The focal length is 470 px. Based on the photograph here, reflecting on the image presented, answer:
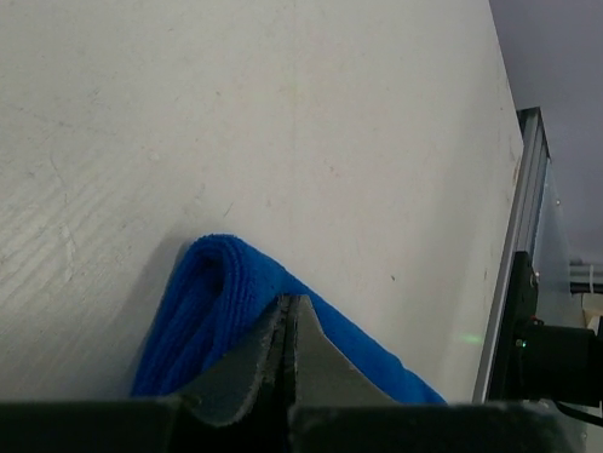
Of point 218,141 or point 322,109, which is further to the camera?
point 322,109

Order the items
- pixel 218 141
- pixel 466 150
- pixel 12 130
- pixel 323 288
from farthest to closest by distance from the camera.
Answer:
pixel 466 150
pixel 323 288
pixel 218 141
pixel 12 130

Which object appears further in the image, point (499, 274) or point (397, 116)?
point (499, 274)

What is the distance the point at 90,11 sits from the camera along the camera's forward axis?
120mm

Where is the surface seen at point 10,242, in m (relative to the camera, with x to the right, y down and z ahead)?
(-0.064, 0.004, 0.105)

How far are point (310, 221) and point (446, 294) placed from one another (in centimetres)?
15.8

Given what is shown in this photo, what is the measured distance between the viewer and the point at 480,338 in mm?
372

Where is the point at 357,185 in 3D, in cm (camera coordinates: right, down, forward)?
(2.7, -1.9, 22.3)

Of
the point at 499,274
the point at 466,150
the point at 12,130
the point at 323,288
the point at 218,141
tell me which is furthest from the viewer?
the point at 499,274

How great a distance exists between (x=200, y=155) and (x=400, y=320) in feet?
0.511

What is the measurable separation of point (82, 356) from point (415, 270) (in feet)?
0.649

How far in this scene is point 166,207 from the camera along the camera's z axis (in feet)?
0.452

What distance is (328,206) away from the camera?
0.204 m

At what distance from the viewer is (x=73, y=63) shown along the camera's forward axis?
117mm

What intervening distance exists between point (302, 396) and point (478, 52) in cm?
38.5

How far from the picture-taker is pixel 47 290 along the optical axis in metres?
0.111

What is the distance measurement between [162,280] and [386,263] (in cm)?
13.8

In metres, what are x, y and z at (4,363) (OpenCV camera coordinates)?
(-0.064, 0.030, 0.104)

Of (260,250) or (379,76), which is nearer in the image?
(260,250)

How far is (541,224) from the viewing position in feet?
1.761

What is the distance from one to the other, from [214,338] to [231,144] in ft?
0.218

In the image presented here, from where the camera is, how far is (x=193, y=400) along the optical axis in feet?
0.237

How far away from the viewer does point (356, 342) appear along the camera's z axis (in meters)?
0.170
